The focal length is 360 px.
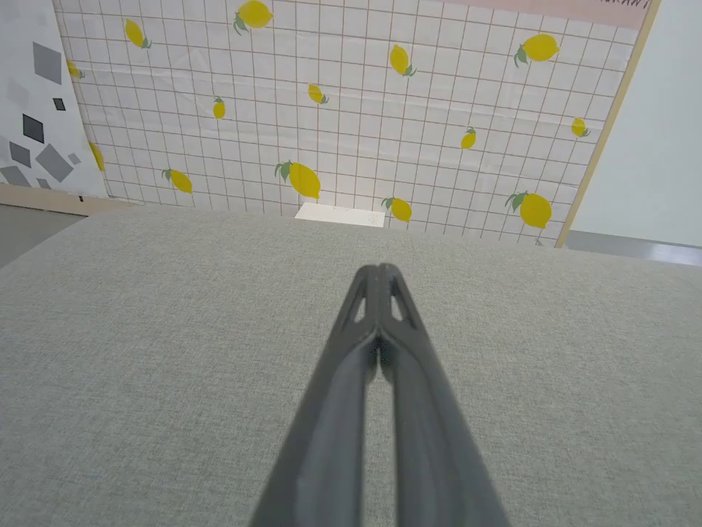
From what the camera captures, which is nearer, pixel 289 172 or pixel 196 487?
pixel 196 487

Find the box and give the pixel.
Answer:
[341,214]

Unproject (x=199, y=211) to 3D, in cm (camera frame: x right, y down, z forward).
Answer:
(-18.3, -6.3, 43.8)

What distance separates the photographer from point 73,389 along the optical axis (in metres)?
0.222

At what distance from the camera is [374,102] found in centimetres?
81.2

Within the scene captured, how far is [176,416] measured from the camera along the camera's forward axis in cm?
21.1

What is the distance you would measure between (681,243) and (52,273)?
59.88 inches

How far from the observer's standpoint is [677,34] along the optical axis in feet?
2.578

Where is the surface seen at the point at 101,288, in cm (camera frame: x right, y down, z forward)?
(-21.1, 2.0, 30.8)

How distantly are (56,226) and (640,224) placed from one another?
176.9 centimetres

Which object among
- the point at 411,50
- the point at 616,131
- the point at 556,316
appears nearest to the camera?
the point at 556,316

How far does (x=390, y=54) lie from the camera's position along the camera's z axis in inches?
29.61

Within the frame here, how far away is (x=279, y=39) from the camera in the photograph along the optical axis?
0.767 m

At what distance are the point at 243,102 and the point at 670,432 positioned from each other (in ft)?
3.046

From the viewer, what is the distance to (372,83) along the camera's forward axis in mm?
789

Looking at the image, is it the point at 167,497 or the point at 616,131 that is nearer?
the point at 167,497

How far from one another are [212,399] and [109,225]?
0.287 m

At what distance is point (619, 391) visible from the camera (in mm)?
234
